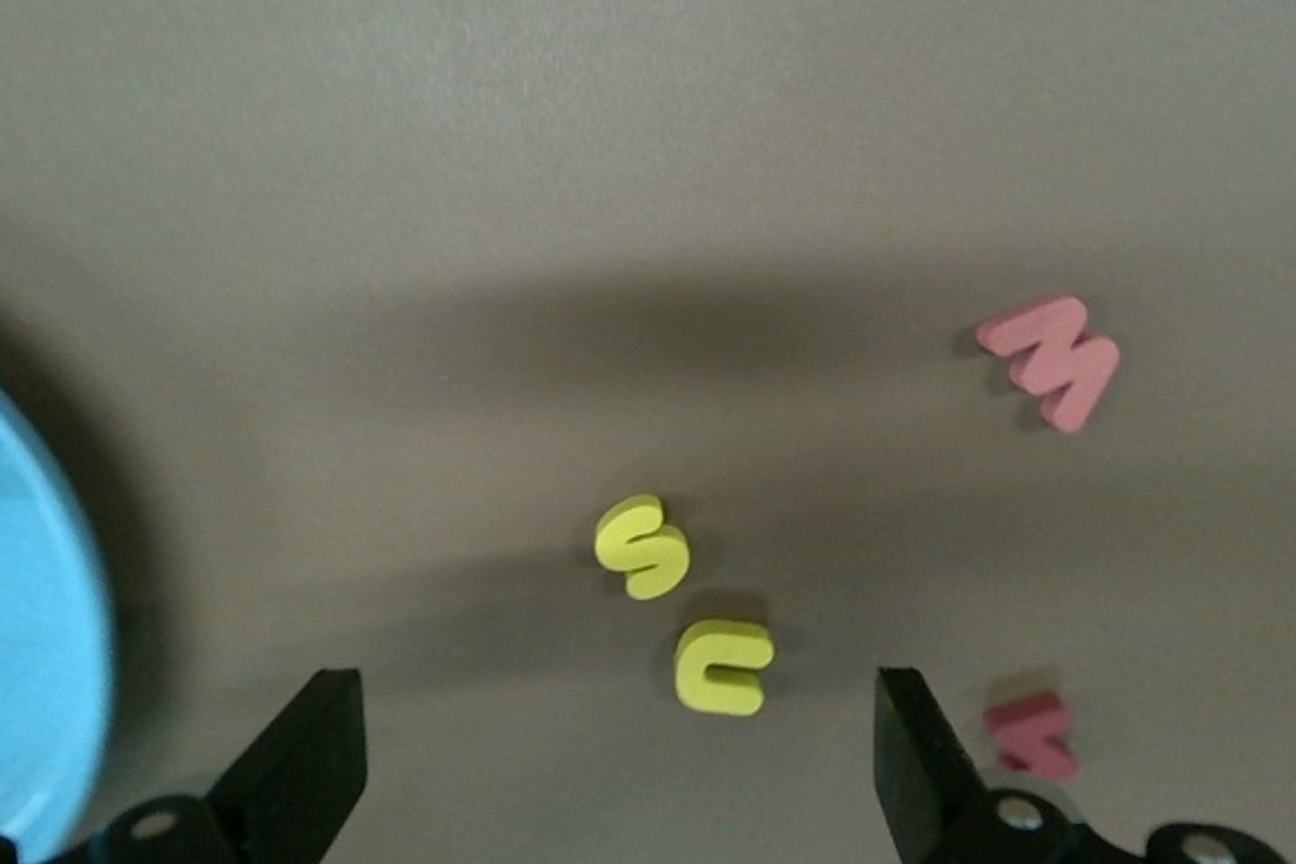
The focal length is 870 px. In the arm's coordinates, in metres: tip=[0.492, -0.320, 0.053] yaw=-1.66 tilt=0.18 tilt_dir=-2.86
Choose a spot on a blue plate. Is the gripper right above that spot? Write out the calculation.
Blue plate: pixel (30, 589)
Spot straight below the gripper: (620, 555)
Offset right in the image ≈ -0.140 m
Offset up in the image ≈ 0.000 m
Image right, in the arm's axes = (cos(yaw), sin(yaw)) = (cos(-1.66), sin(-1.66)) = (-0.089, -0.996)
Image up, in the arm's axes = (-sin(yaw), cos(yaw)) = (0.996, -0.089)
Move = offset right × image right + offset up × image up = -0.140 × (-0.089, -0.996) + 0.000 × (0.996, -0.089) = (0.012, 0.139) m
New position = tip + move = (0.492, -0.320) + (0.012, 0.139) = (0.504, -0.181) m
Length of the move = √(0.012² + 0.139²) = 0.140 m
Lined up (within 0.02 m)? 0.140 ≥ 0.02, so no
